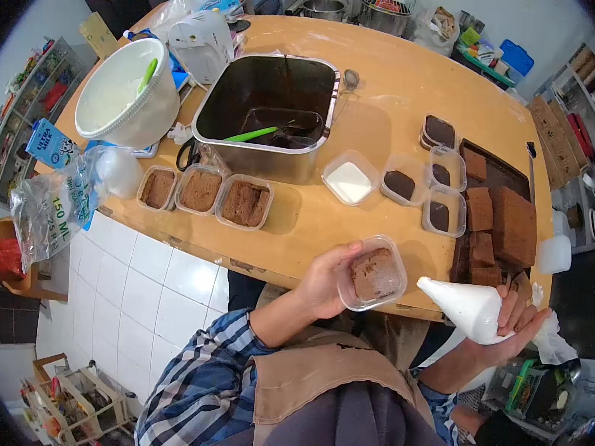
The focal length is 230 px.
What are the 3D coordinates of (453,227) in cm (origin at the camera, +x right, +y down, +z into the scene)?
(28.0, 0.7, 34.2)

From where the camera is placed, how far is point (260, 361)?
0.234 meters

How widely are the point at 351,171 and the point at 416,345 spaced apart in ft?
1.461

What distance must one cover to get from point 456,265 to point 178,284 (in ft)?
3.892

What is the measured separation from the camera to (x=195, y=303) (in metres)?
1.031

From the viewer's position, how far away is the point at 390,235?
0.344 metres

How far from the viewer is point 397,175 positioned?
14.41 inches

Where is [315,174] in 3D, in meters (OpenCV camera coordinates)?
(0.029, -0.080, 0.371)

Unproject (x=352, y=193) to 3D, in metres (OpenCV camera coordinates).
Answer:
(0.085, -0.046, 0.349)

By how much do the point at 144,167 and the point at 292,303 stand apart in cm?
39.8

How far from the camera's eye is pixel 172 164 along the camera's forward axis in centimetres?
37.8

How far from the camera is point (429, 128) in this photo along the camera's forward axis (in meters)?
0.338

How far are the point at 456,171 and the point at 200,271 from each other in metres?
1.125

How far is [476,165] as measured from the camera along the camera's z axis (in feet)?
1.155

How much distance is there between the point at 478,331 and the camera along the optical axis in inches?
6.09

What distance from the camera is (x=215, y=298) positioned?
103.6cm

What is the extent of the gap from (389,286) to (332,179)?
0.188 metres
